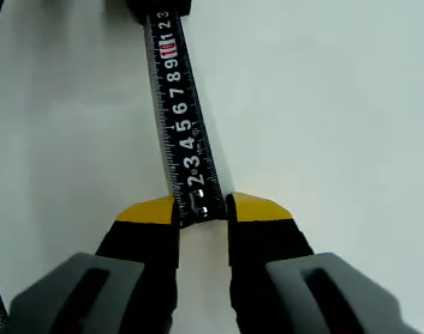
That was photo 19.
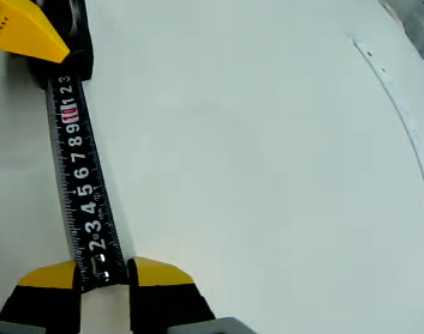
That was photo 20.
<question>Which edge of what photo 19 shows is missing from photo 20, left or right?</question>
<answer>Left</answer>
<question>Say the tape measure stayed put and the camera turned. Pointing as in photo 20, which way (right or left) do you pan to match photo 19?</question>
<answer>Left</answer>
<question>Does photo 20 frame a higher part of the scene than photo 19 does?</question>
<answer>Yes</answer>
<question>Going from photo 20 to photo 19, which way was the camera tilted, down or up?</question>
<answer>Down</answer>
